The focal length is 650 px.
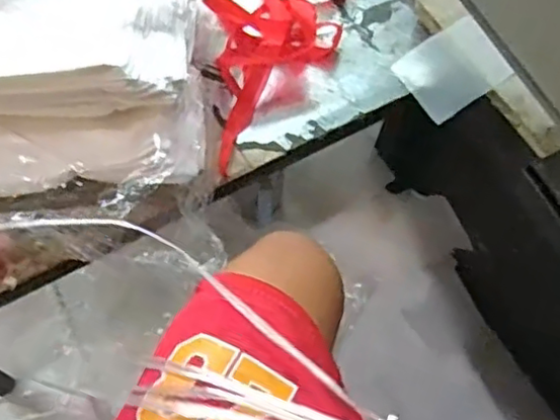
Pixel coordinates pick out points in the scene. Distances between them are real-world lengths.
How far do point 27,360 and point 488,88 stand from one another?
78.0 centimetres

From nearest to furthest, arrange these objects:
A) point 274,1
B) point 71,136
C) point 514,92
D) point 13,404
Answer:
point 71,136 < point 514,92 < point 274,1 < point 13,404

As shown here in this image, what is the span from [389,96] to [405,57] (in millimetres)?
59

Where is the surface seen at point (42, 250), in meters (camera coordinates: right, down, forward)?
(-0.253, 0.043, 0.697)

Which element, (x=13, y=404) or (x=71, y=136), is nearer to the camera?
(x=71, y=136)

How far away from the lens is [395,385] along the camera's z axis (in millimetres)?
1067

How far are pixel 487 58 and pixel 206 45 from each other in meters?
0.35

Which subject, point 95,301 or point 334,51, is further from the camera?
point 95,301

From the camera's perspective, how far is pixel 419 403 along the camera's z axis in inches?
41.24

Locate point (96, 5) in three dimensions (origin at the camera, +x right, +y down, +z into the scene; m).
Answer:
(-0.187, -0.208, 0.679)

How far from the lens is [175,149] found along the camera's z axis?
67.5 centimetres

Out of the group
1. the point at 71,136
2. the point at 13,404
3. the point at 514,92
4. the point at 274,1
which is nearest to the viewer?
the point at 71,136

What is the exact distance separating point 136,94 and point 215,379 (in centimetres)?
30.2

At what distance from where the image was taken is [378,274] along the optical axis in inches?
43.45

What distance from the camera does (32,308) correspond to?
102.5cm

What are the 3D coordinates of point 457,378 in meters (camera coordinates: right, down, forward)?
(0.283, 0.269, 1.033)

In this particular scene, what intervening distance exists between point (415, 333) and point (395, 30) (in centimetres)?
49.5

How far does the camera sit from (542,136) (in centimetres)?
74.8

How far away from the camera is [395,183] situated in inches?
40.99

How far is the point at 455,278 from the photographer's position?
1.07 meters

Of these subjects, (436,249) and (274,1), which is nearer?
(274,1)

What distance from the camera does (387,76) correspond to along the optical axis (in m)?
0.82

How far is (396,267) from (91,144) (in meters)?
0.59
